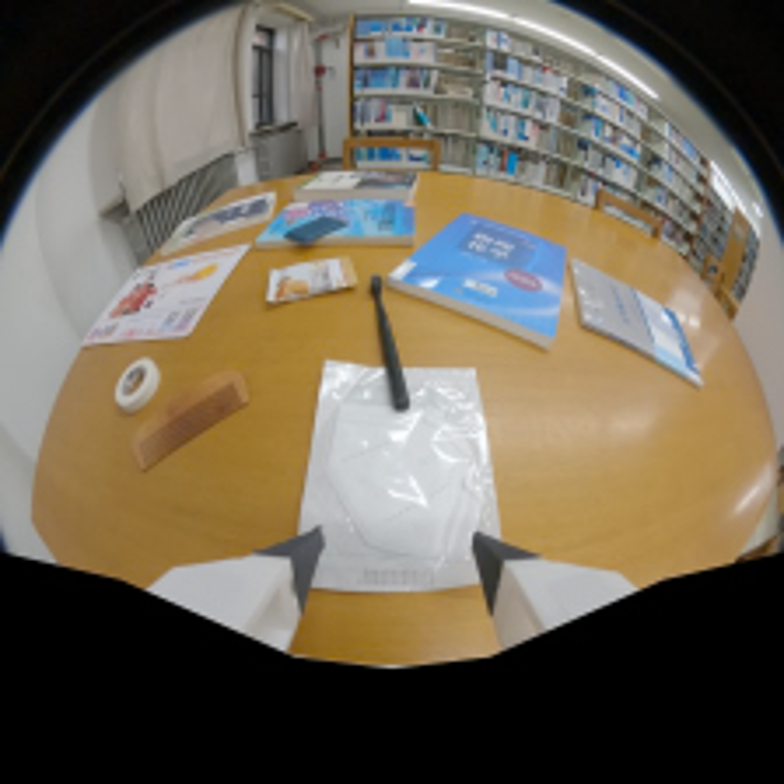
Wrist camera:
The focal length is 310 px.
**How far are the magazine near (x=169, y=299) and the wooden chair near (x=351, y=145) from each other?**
38.4 inches.

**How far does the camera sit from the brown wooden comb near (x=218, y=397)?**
10.1 inches.

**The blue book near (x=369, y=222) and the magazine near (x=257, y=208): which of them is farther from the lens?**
The magazine.

